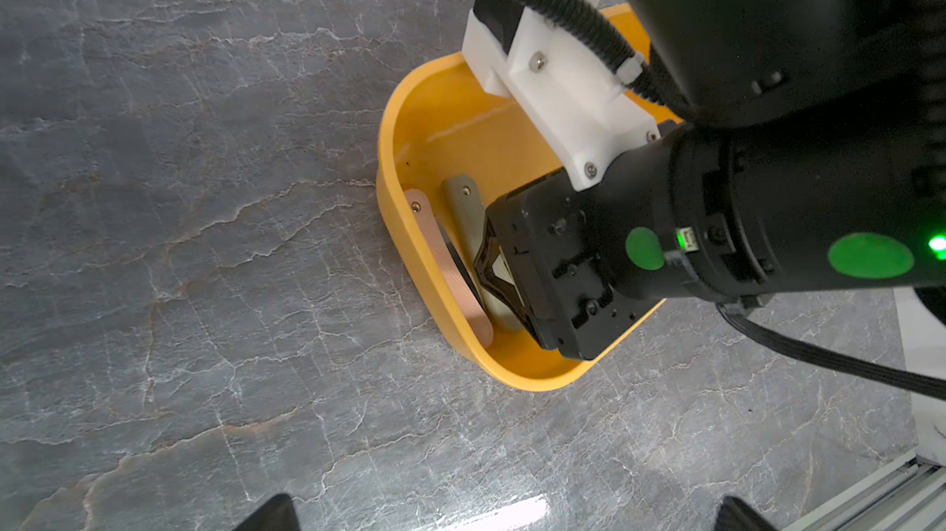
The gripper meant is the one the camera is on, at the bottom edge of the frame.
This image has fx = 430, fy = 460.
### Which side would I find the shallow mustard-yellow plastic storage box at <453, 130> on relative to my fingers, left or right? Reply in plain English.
Confirmed: left.

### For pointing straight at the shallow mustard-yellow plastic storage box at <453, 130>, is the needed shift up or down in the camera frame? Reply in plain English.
The gripper should go up.

